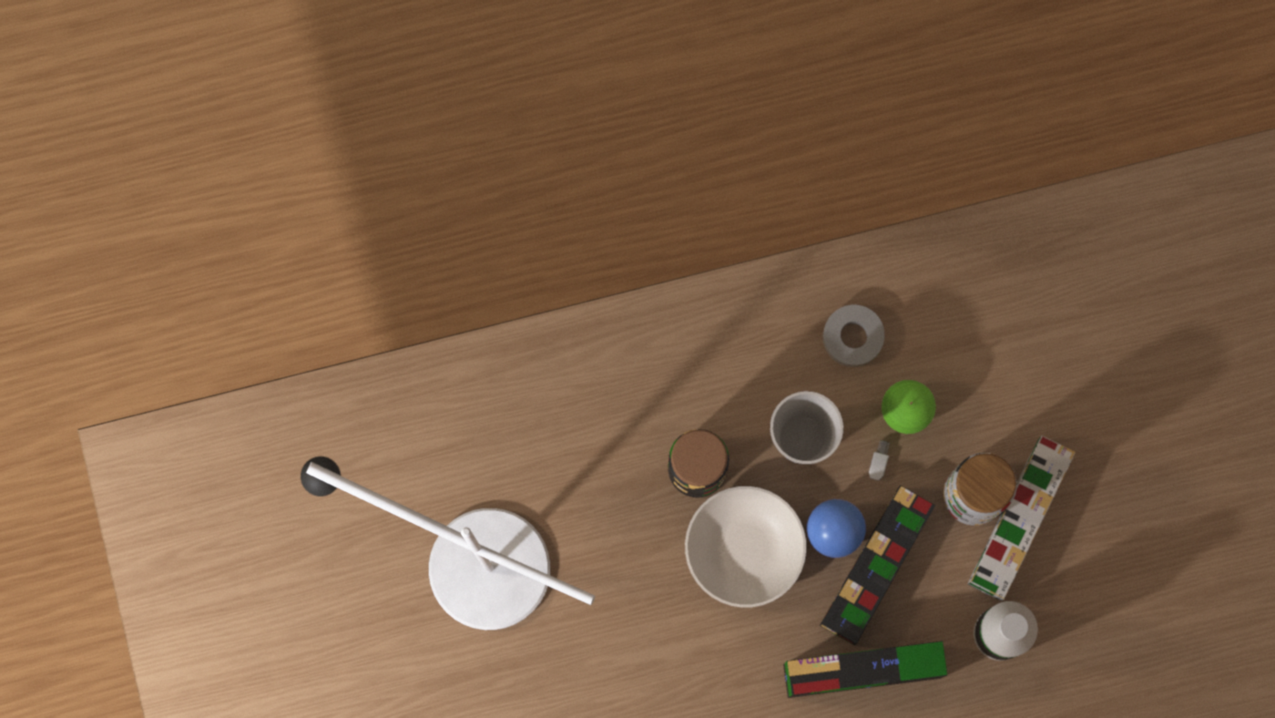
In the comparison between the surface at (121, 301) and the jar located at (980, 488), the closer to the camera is the jar located at (980, 488).
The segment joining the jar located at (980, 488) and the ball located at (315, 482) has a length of seventy-four centimetres.
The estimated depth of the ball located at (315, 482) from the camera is three hundred thirty-one centimetres.
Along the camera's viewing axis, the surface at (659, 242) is four hundred forty centimetres out.
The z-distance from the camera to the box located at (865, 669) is three hundred fifty-two centimetres.
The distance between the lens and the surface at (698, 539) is three hundred sixty-one centimetres.
